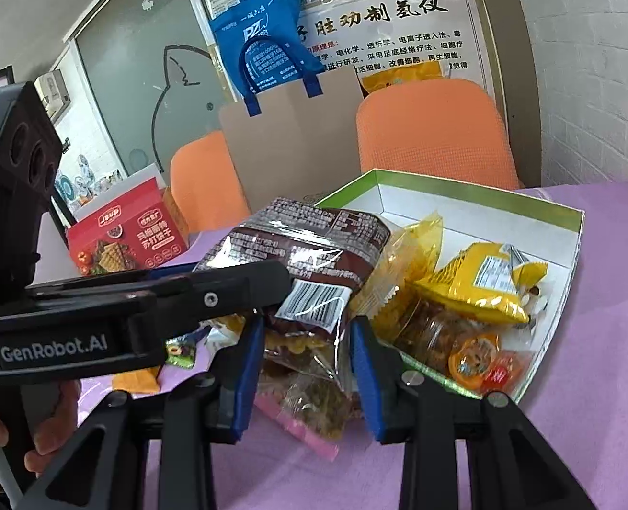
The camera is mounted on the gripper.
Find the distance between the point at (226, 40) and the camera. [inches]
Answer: 28.6 inches
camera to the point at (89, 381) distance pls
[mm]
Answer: 289 millimeters
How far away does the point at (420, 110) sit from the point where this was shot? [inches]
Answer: 22.3 inches
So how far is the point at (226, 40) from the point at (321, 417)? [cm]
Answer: 100.6 centimeters
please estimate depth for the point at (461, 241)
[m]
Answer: 0.311 meters
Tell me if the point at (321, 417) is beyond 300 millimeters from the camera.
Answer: nope
